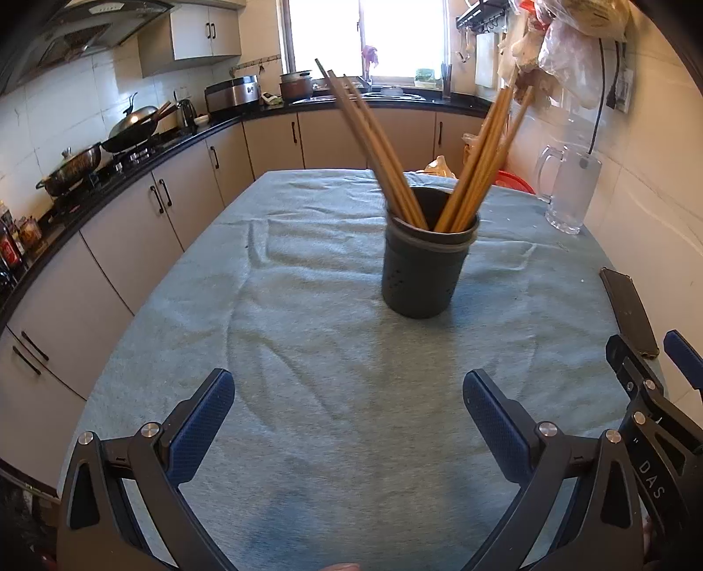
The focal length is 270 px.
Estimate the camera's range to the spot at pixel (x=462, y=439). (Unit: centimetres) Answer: 17.2 centimetres
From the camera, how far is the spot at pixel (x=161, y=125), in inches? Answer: 45.3 inches
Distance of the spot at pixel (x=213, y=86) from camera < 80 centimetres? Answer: no
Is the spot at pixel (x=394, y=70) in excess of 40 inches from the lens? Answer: yes
